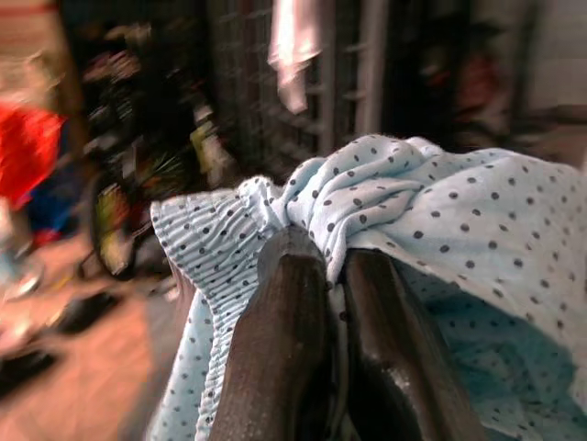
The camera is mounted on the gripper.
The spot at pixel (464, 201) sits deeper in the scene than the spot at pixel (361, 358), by 3.0 cm.
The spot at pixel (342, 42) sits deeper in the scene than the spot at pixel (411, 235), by 85.2 cm.
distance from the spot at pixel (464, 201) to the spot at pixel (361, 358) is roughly 5.1 cm
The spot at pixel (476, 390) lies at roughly 8.9 cm from the camera.
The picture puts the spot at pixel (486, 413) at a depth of 8.9 cm.
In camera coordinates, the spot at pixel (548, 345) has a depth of 8.1 cm.
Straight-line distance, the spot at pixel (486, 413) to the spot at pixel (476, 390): 0.6 cm.
